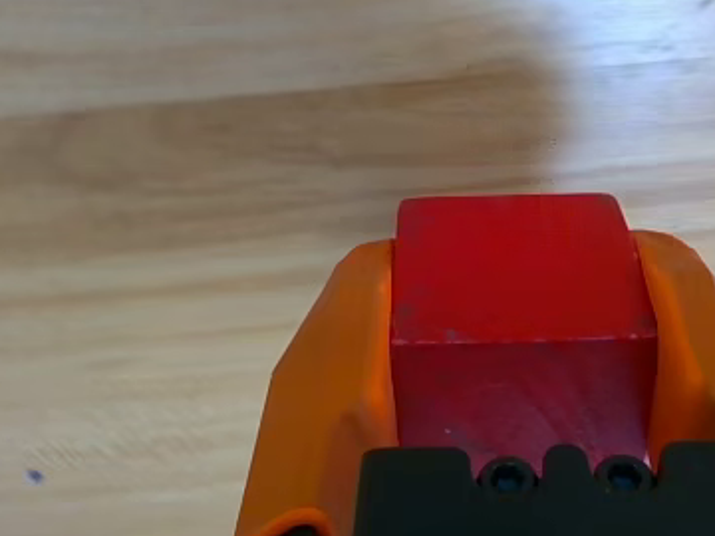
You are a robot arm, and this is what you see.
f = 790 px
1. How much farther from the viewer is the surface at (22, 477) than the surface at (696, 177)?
5.6 centimeters
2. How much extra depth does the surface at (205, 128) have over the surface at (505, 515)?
10.2 centimeters
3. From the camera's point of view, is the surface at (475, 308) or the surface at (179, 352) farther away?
the surface at (179, 352)
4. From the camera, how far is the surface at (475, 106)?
16.9 centimeters
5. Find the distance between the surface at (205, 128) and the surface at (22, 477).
11.9 centimeters
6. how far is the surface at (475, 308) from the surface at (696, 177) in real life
8.8 centimeters
